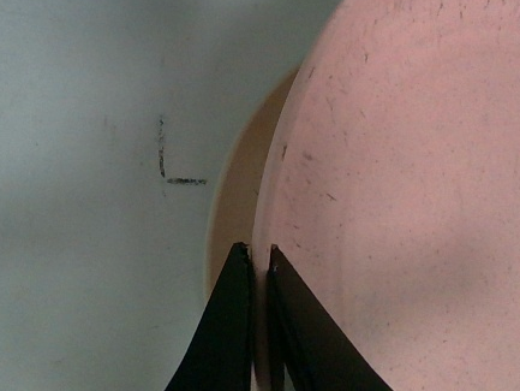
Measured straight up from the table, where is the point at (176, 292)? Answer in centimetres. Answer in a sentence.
Measured up from the table, the point at (176, 292) is at 0.0 cm.

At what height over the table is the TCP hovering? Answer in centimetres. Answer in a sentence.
The fingertips are 9.5 cm off the table.

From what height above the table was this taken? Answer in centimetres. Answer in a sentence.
The lens's height over the table is 19.5 cm.

